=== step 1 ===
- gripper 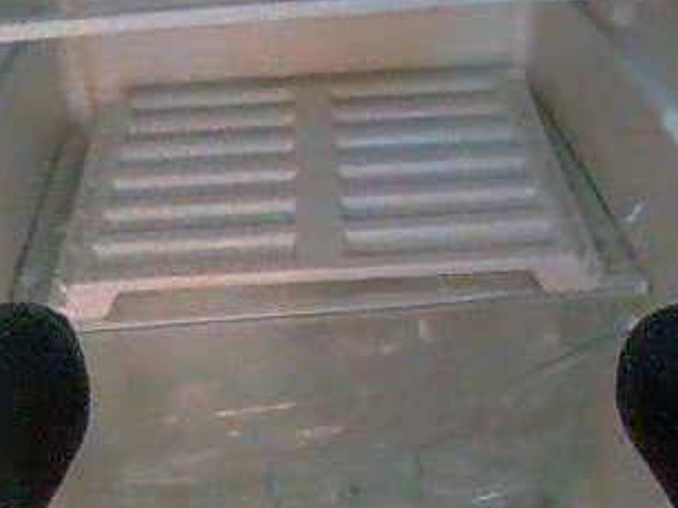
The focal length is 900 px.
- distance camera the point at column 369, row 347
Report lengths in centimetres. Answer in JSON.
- {"answer_cm": 54.9}
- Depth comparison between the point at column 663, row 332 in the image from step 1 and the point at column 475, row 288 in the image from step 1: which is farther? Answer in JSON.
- {"answer": "point at column 475, row 288 in the image from step 1"}
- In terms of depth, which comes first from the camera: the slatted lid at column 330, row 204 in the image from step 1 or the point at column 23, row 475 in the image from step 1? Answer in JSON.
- {"answer": "point at column 23, row 475 in the image from step 1"}
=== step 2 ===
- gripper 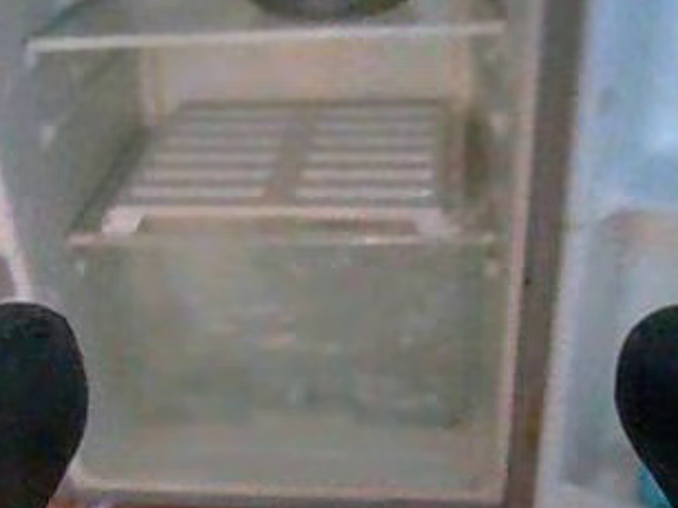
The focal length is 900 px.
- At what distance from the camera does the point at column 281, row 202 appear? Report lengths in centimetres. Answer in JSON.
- {"answer_cm": 78.7}
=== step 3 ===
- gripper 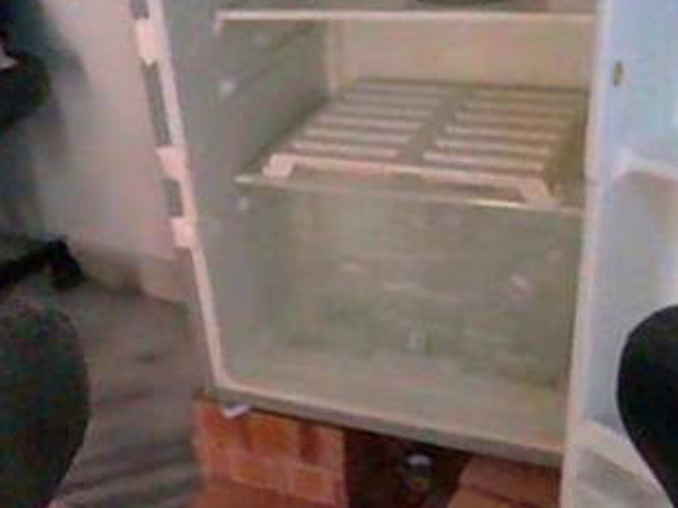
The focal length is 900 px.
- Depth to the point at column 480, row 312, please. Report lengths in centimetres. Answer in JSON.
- {"answer_cm": 95.0}
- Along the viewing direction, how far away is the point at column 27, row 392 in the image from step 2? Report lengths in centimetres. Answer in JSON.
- {"answer_cm": 8.8}
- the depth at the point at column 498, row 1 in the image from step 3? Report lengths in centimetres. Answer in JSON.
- {"answer_cm": 80.9}
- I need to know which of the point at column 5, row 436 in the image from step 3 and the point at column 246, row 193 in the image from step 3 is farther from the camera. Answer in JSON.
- {"answer": "point at column 246, row 193 in the image from step 3"}
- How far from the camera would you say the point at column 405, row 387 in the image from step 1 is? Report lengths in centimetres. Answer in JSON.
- {"answer_cm": 57.6}
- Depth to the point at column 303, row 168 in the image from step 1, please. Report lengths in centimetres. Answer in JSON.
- {"answer_cm": 56.4}
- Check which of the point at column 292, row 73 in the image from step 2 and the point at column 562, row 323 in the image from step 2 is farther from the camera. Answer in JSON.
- {"answer": "point at column 292, row 73 in the image from step 2"}
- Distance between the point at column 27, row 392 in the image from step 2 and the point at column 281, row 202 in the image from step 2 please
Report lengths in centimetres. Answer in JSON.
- {"answer_cm": 70.1}
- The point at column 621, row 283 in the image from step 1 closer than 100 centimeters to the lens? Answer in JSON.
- {"answer": true}
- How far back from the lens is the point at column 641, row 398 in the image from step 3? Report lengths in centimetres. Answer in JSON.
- {"answer_cm": 10.1}
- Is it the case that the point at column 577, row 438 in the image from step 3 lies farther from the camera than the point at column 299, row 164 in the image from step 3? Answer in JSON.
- {"answer": false}
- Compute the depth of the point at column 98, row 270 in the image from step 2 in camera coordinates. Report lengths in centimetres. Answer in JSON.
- {"answer_cm": 81.4}
